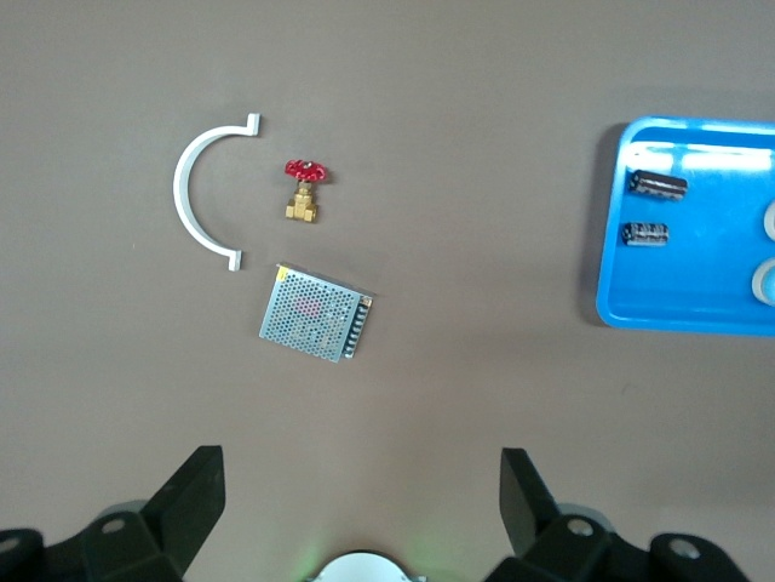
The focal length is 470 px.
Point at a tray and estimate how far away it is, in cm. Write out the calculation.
Pixel: (709, 272)
Endpoints: (679, 331), (689, 118)
Size in the image = √((689 - 679)² + (331 - 118)²) = 213 px
Real size ≈ 26.6 cm
Distance from the camera = focal length · real size / size in the image = 470 · 26.6 / 213 = 58.7 cm
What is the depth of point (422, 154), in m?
0.603
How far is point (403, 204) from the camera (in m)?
0.615
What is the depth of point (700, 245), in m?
0.619
